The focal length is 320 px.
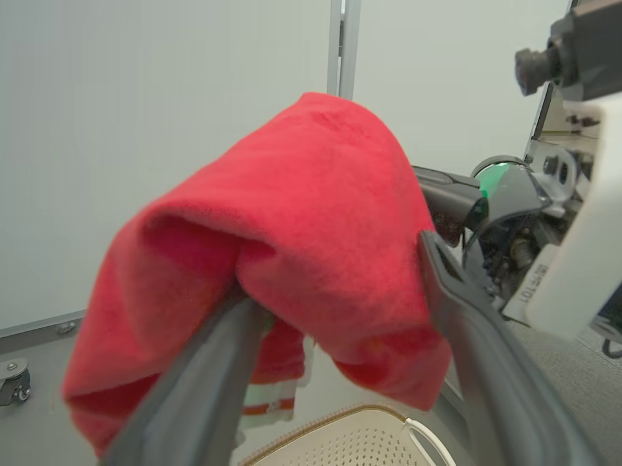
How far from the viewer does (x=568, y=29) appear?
0.308 ft

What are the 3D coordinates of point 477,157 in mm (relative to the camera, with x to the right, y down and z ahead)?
(653, -297, 1172)

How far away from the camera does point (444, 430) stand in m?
0.596

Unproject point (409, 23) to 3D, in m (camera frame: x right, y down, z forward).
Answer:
(0.267, -0.574, 0.815)

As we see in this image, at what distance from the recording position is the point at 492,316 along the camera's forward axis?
68 millimetres

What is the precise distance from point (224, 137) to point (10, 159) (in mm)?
383

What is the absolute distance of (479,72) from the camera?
0.994 m

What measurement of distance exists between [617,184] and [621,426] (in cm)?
44.9

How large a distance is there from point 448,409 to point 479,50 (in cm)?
105.5

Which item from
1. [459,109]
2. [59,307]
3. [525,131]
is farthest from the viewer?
[525,131]

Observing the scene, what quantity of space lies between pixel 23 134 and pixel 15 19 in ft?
0.613

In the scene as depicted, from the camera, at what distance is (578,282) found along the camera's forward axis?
0.087 m

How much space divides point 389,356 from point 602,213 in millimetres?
74

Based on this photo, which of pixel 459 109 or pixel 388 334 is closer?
pixel 388 334

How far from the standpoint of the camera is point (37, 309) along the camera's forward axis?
72.3 centimetres

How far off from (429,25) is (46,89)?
91.2 cm

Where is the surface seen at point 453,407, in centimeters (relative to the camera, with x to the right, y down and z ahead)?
(29.5, 36.3, 63.3)

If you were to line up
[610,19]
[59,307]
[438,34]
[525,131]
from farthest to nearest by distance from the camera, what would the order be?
[525,131], [438,34], [59,307], [610,19]

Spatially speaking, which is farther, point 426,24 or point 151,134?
point 426,24

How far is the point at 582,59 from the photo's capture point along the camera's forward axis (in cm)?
9.3

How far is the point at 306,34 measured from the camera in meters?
0.724

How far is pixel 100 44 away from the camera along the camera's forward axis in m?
0.576

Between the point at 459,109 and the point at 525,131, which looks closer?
the point at 459,109
